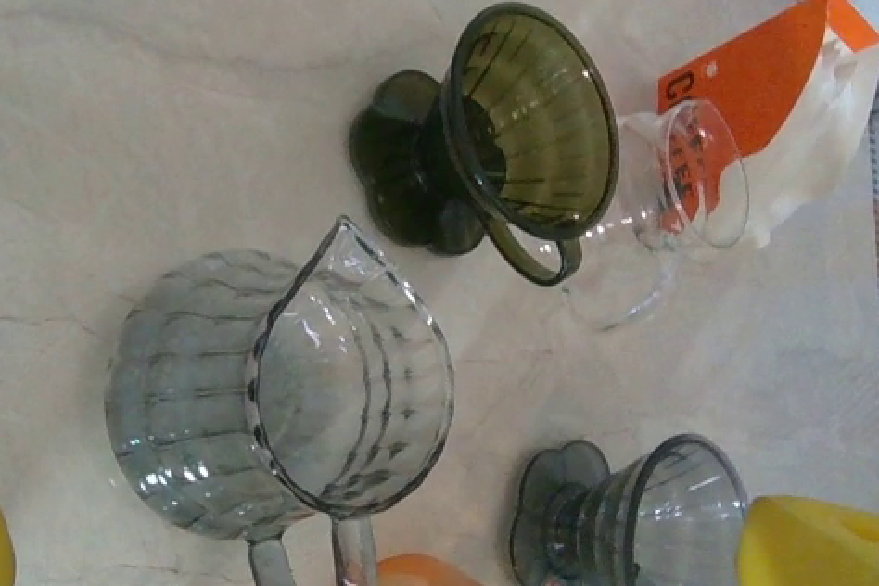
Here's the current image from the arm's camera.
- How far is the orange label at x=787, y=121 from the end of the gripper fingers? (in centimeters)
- 43.0 cm
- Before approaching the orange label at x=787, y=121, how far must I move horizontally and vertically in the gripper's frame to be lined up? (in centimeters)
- 24.7 cm to the right and 4.0 cm down
